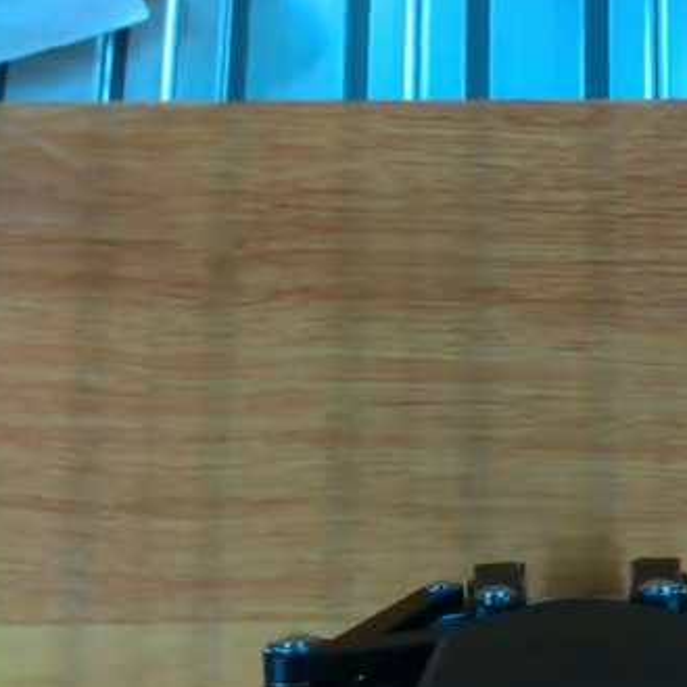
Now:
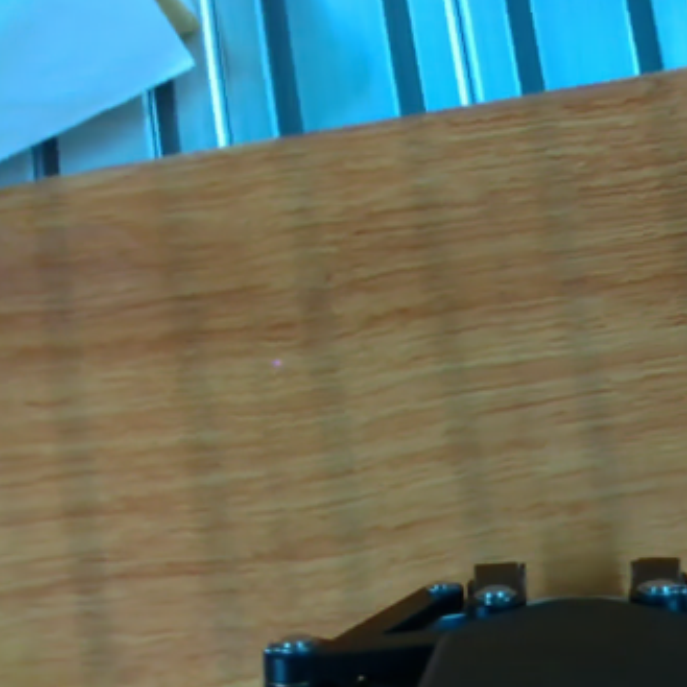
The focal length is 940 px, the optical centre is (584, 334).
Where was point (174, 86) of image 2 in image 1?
[129, 35]
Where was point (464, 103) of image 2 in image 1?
[407, 98]
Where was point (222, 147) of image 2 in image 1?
[164, 101]
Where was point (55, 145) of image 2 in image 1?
[5, 72]
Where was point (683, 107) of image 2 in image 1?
[621, 138]
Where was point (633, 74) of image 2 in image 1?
[578, 98]
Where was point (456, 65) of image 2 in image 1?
[406, 63]
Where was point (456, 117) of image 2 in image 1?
[396, 110]
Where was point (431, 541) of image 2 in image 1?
[291, 522]
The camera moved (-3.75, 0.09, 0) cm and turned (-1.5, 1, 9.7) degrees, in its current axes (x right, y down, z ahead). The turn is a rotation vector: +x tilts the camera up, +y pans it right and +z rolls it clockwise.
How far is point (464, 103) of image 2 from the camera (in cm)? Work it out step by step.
In image 1: (407, 98)
Lens distortion: small
Without the rotation = (407, 98) rotated by (1.5, -1, -9.7) degrees = (349, 106)
Disparity in x = 349 - 464 = -115 px
Pixels from centre = 349 - 584 = -235 px
Depth = (focal length * move right - pixels from centre * move ahead) / disparity = (940 * (-3.75) - (-235) * 0) / (-115) = (-3525 - 0) / (-115) = -3525 / (-115) = 30.7 cm
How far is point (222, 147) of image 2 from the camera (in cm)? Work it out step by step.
In image 1: (164, 101)
Lens distortion: small
Without the rotation = (164, 101) rotated by (1.5, -1, -9.7) degrees = (106, 150)
Disparity in x = 106 - 222 = -116 px
Pixels from centre = 106 - 584 = -478 px
Depth = (focal length * move right - pixels from centre * move ahead) / disparity = (940 * (-3.75) - (-478) * 0) / (-116) = (-3525 - 0) / (-116) = -3525 / (-116) = 30.4 cm
